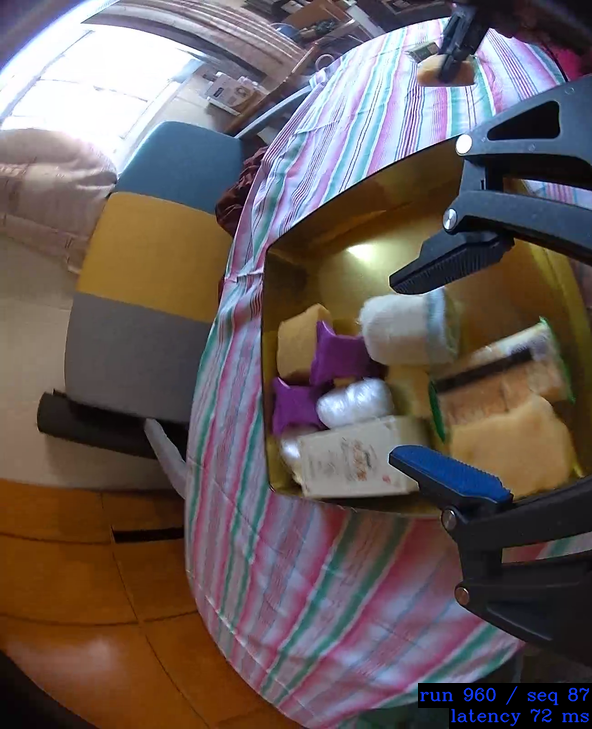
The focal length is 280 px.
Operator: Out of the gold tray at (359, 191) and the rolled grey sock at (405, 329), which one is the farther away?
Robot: the gold tray
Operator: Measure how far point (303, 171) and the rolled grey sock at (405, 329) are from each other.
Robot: approx. 38.0 cm
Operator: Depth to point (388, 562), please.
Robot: approx. 20.8 cm
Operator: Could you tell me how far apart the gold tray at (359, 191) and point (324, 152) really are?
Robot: approx. 23.3 cm
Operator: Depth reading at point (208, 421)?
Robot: approx. 44.8 cm
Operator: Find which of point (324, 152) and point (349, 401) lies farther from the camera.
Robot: point (324, 152)
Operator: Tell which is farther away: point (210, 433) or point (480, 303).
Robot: point (210, 433)
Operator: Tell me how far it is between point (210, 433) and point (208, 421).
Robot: approx. 2.1 cm
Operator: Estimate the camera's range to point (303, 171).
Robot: approx. 38.7 cm
